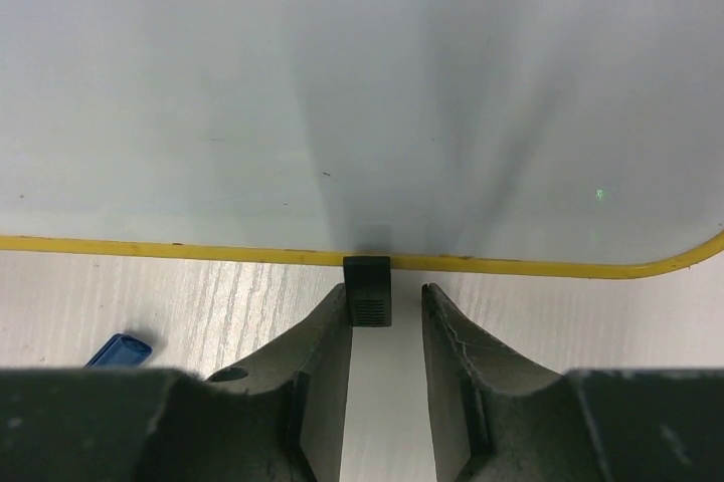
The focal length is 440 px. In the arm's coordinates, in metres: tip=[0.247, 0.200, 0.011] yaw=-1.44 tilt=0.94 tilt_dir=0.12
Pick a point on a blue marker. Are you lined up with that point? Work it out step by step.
Blue marker: pixel (123, 351)
Spot straight below the gripper: (387, 291)
Offset right in the picture: about -0.090 m
Offset up in the picture: about -0.020 m
Picture right, in the arm's axes = (cos(yaw), sin(yaw)) = (cos(-1.44), sin(-1.44)) = (0.130, -0.991)
Picture up, in the arm's axes = (-sin(yaw), cos(yaw)) = (0.991, 0.130)
Move = offset right * picture right + offset up * picture up = -0.090 * (0.130, -0.991) + (-0.020) * (0.991, 0.130) = (-0.032, 0.087) m
Goal = tip + move = (0.247, 0.200) + (-0.032, 0.087) = (0.215, 0.287) m
Length of the move = sqrt((-0.032)^2 + 0.087^2) = 0.093 m
Lined up (within 0.02 m)? 0.093 >= 0.02, so no
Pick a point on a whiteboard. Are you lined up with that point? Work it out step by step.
Whiteboard: pixel (558, 131)
Spot straight below the gripper: (387, 291)
Offset right in the picture: about 0.049 m
Offset up in the picture: about 0.047 m
Picture right, in the arm's axes = (cos(yaw), sin(yaw)) = (cos(-1.44), sin(-1.44)) = (0.130, -0.991)
Picture up, in the arm's axes = (-sin(yaw), cos(yaw)) = (0.991, 0.130)
Move = offset right * picture right + offset up * picture up = 0.049 * (0.130, -0.991) + 0.047 * (0.991, 0.130) = (0.053, -0.042) m
Goal = tip + move = (0.247, 0.200) + (0.053, -0.042) = (0.300, 0.158) m
Length of the move = sqrt(0.053^2 + (-0.042)^2) = 0.068 m
Lined up (within 0.02 m)? 0.068 >= 0.02, so no
